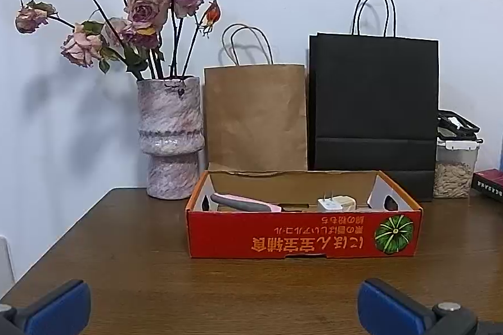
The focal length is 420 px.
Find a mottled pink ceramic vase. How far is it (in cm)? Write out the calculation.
Position in the image: (172, 140)
Endpoints: (139, 140), (203, 136)
Span in pixels = sqrt((203 - 139)^2 + (140 - 136)^2) = 64 px
Real span: about 12.4 cm
Distance = focal length * real span / span in pixels = 420 * 12.4 / 64 = 81.4 cm
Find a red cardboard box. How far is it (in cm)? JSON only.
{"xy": [385, 223], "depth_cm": 54.0}
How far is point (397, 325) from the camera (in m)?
0.107
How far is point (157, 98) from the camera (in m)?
0.766
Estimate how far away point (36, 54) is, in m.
0.884
